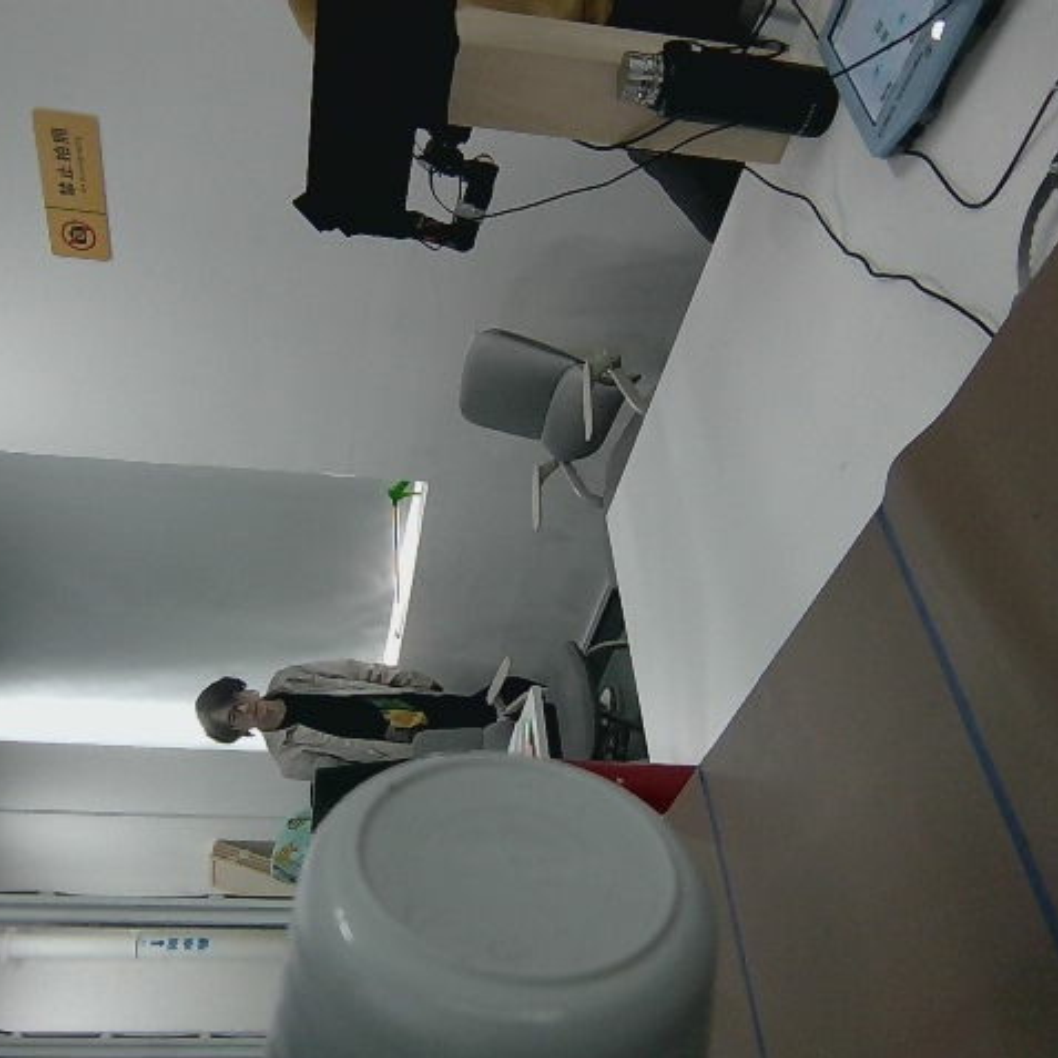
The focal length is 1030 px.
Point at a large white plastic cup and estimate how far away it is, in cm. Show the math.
Pixel: (497, 910)
Edges: (296, 909), (710, 909)
Size in pixels = 710 - 296 = 414 px
Actual size: about 5.7 cm
Distance from the camera = focal length * actual size / size in pixels = 1030 * 5.7 / 414 = 14.2 cm
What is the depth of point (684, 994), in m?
0.13
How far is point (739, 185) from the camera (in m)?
1.30
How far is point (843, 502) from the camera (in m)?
1.01
